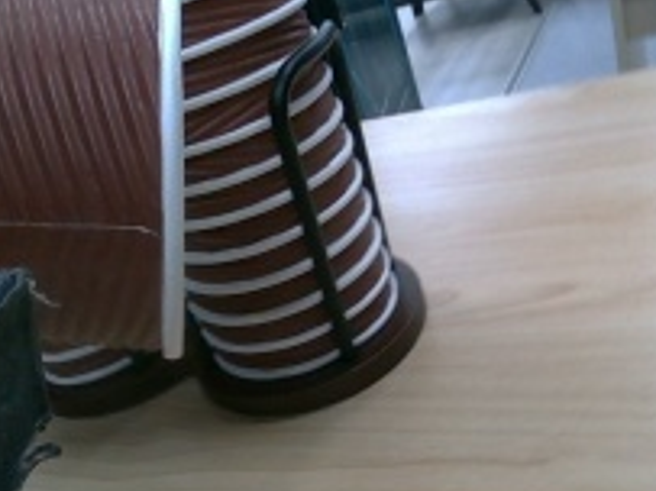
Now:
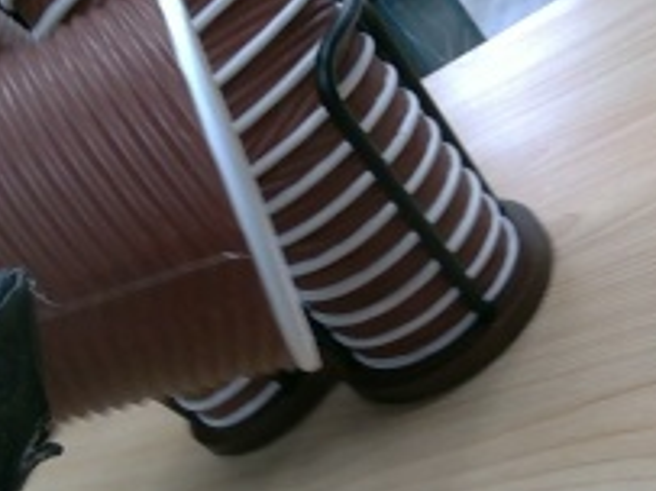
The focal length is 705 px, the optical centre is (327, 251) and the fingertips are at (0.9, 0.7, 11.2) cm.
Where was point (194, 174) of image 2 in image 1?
[137, 145]
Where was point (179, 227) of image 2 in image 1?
[104, 187]
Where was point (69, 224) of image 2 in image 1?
[0, 145]
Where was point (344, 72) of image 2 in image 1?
[298, 93]
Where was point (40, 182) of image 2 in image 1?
out of view
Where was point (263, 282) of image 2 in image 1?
[163, 263]
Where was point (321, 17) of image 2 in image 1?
[294, 36]
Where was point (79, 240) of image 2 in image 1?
[4, 164]
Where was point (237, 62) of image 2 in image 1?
[204, 47]
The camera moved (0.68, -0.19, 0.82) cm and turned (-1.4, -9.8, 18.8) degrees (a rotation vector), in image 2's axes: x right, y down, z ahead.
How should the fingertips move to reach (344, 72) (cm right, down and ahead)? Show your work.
Same point in image 1: (298, 93)
Lens distortion: small
Corrected for the turn = (298, 93) rotated by (1.4, 9.8, -18.8) degrees = (364, 73)
Disparity in x = 364 − 344 = 20 px
Pixels from centre = 364 − 327 = 37 px
Depth = (focal length × move right − pixels from centre × move ahead) / disparity = (705 × 0.68 − 37 × 0.82) / 20 = (479.4 − 30.34) / 20 = 449.06 / 20 = 22.5 cm
Right of the camera = (x − centre x) × depth / focal length = (344 − 327) × 22.5 / 705 = 0.5 cm
Down from the camera = (y − centre y) × depth / focal length = (72 − 251) × 22.5 / 705 = -5.7 cm
Offset = (right, down, depth) − fingertips = (0.5, -5.7, 22.5) − (0.9, 0.7, 11.2) = (-0.4, -6.4, 11.3) cm
If I closed now, would that point be between the fingertips? no
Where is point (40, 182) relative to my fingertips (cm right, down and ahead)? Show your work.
Same point in image 1: out of view, so can't triangulate
Depth by eye ≈ 11.7 cm
Right of the camera = (x − centre x) × depth / focal length = (40 − 327) × 11.7 / 705 = -4.8 cm
Down from the camera = (y − centre y) × depth / focal length = (182 − 251) × 11.7 / 705 = -1.1 cm
Offset = (right, down, depth) − fingertips = (-4.8, -1.1, 11.7) − (0.9, 0.7, 11.2) = (-5.7, -1.8, 0.5) cm
If I closed now, would that point be between the fingertips? no
